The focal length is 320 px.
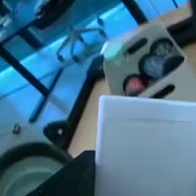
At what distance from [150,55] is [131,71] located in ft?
0.165

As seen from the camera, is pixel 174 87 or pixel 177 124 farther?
pixel 174 87

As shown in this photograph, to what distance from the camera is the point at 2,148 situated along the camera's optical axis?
3149 mm

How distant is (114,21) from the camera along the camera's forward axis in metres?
3.538

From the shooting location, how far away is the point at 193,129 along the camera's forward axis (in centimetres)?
9.4

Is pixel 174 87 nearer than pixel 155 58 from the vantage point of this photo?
Yes

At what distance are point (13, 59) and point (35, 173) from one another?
9.267 feet

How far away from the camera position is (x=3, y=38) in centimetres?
248.0

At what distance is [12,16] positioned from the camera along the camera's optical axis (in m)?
2.841

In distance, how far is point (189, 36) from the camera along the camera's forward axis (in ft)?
2.044

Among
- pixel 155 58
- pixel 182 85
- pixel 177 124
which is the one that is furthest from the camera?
pixel 155 58

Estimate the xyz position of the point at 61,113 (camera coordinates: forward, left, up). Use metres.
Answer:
(2.851, 0.317, -0.142)

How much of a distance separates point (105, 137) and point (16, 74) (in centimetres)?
456.2

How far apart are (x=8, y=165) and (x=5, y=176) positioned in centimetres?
1.5

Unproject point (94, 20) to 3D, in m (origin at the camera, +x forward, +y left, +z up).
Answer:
(3.851, 0.027, 0.925)

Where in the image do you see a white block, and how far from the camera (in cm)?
[153,179], 9.5 cm

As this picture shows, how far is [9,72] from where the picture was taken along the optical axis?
4.748m

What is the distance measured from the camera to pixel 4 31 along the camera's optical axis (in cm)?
258.1
